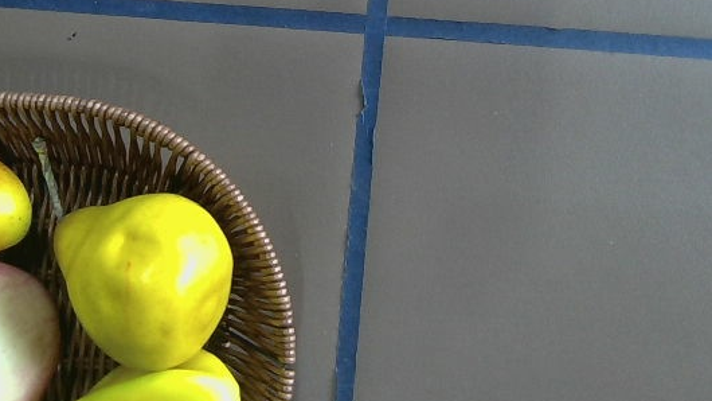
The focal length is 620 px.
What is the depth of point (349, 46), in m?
0.32
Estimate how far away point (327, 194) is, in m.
0.32
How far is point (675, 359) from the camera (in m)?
0.31
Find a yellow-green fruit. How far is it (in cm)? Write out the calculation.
Position in the image: (144, 261)
Edge pixels: (125, 200), (179, 363)
Apparent size = √((179 − 125)² + (363 − 200)²) = 172 px
Physical size ≈ 7.2 cm
Distance = focal length × physical size ÷ apparent size = 620 × 7.2 ÷ 172 = 26.0 cm
